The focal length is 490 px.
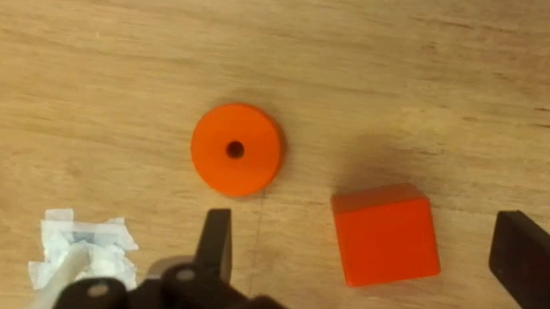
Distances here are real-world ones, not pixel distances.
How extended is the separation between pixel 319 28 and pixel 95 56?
9.2cm

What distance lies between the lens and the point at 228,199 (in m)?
0.205

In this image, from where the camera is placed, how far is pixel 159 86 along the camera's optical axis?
0.203 metres

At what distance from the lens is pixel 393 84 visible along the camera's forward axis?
196 mm

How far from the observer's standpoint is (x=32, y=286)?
21.6 cm

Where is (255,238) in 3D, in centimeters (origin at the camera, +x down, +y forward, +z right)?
(3.6, 20.6, -0.8)

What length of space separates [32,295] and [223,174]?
0.106 m

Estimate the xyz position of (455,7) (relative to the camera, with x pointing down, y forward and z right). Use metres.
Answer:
(-0.057, 0.191, 0.070)

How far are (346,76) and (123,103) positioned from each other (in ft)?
0.303

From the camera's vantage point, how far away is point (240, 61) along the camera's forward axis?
199 millimetres

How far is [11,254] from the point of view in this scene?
0.705 ft

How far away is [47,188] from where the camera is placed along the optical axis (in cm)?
21.0

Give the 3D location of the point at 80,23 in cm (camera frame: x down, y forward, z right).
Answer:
(-5.4, 20.2, -8.0)

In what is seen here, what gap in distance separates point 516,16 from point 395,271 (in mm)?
108

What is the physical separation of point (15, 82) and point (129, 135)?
0.175ft

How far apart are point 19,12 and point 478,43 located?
0.186 meters

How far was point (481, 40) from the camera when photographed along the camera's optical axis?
192 millimetres

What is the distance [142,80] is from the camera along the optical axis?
0.203m
